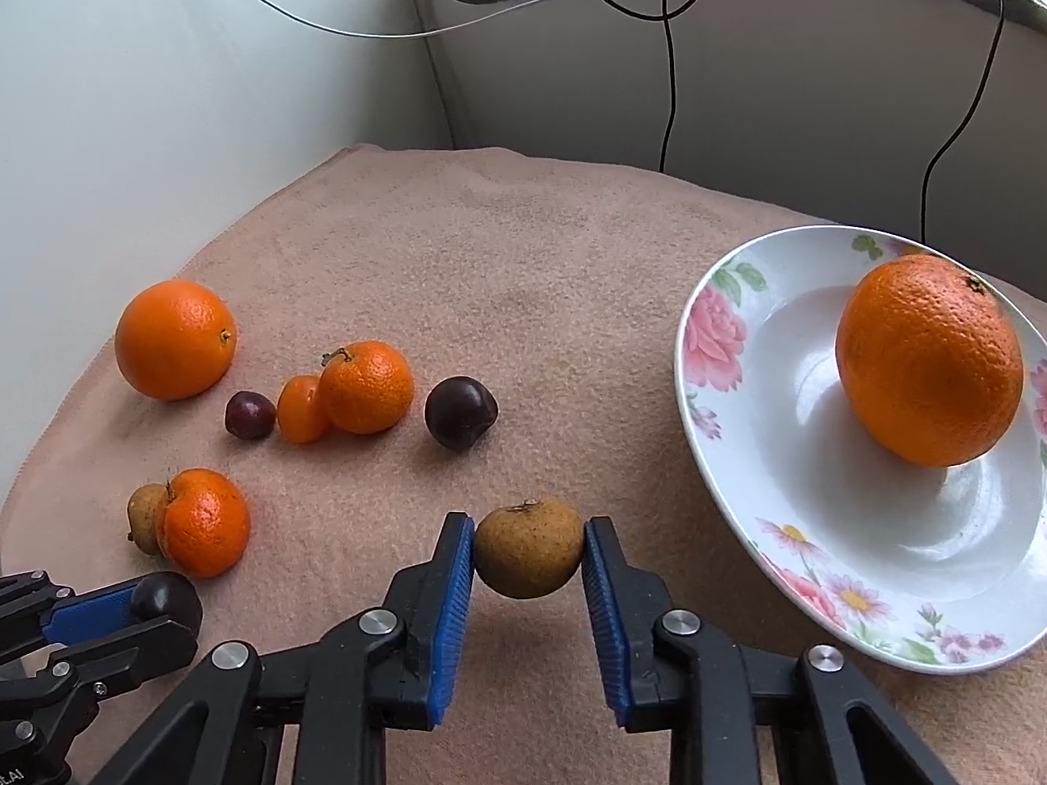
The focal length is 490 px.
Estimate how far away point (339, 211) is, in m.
0.319
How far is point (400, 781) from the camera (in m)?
0.104
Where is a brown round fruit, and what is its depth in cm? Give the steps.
Pixel: (529, 547)
Endpoints: (528, 499), (528, 599)
Apparent size = 599 - 499 = 100 px
Real size: about 2.4 cm
Depth = focal length * real size / apparent size = 490 * 2.4 / 100 = 11.8 cm
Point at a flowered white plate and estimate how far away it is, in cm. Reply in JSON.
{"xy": [876, 533], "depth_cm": 12.0}
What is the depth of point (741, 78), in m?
0.294
